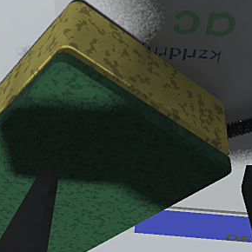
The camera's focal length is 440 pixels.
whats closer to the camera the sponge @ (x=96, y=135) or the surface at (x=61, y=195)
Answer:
the sponge @ (x=96, y=135)
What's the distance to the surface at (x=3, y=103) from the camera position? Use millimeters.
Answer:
approx. 135 millimeters
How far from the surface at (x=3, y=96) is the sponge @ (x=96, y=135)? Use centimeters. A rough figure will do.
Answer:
approx. 4 centimeters
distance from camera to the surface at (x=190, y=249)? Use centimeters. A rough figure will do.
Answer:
approx. 25 centimeters
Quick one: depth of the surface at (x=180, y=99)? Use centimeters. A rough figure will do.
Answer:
approx. 14 centimeters
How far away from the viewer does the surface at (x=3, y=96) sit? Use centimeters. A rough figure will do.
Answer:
approx. 14 centimeters
